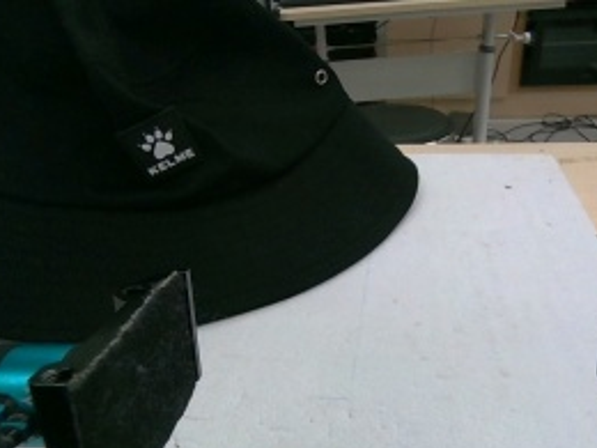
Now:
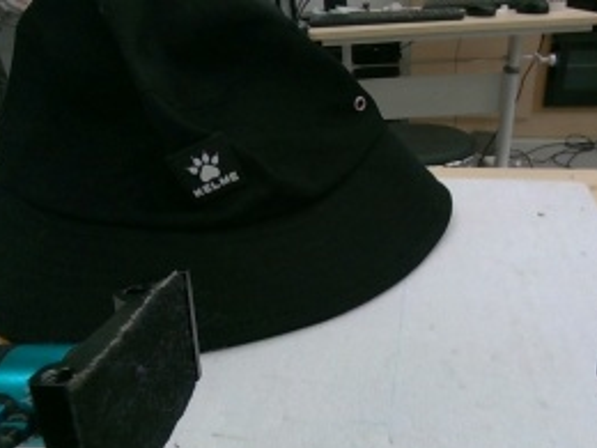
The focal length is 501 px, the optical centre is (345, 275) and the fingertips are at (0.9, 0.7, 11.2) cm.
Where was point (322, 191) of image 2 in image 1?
[283, 167]
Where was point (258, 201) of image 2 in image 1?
[216, 178]
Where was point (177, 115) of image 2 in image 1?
[126, 89]
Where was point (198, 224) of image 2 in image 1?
[155, 203]
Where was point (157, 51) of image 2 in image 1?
[103, 22]
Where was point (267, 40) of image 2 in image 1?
[220, 10]
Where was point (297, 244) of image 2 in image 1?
[258, 222]
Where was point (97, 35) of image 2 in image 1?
[38, 6]
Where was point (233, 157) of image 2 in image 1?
[187, 133]
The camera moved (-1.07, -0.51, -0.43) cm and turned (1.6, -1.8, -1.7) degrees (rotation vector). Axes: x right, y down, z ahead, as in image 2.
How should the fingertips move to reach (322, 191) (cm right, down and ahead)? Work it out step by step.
In image 1: (283, 167)
Lens distortion: small
With the camera's turn undone = (283, 167) rotated by (-1.6, 1.8, 1.7) degrees = (302, 180)
Disparity in x = 302 - 322 = -20 px
Pixels from centre = 302 - 345 = -43 px
Depth = (focal length * move right - pixels from centre * move ahead) / disparity = (501 * (-1.07) - (-43) * (-0.43)) / (-20) = (-536.07 - 18.49) / (-20) = -554.56 / (-20) = 27.7 cm
Right of the camera = (x - centre x) * depth / focal length = (322 - 345) * 27.7 / 501 = -1.3 cm
Down from the camera = (y - centre y) * depth / focal length = (191 - 275) * 27.7 / 501 = -4.6 cm
Offset = (right, down, depth) - fingertips = (-1.3, -4.6, 27.7) - (0.9, 0.7, 11.2) = (-2.2, -5.3, 16.5) cm
If I closed now, would that point be between the fingertips? no
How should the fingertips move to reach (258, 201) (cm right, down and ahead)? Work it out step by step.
In image 1: (216, 178)
Lens distortion: small
With the camera's turn undone = (216, 178) rotated by (-1.6, 1.8, 1.7) degrees = (236, 190)
Disparity in x = 236 - 258 = -22 px
Pixels from centre = 236 - 345 = -109 px
Depth = (focal length * move right - pixels from centre * move ahead) / disparity = (501 * (-1.07) - (-109) * (-0.43)) / (-22) = (-536.07 - 46.87) / (-22) = -582.94 / (-22) = 26.5 cm
Right of the camera = (x - centre x) * depth / focal length = (258 - 345) * 26.5 / 501 = -4.6 cm
Down from the camera = (y - centre y) * depth / focal length = (201 - 275) * 26.5 / 501 = -3.9 cm
Offset = (right, down, depth) - fingertips = (-4.6, -3.9, 26.5) - (0.9, 0.7, 11.2) = (-5.5, -4.6, 15.3) cm
If I closed now, would that point be between the fingertips? no
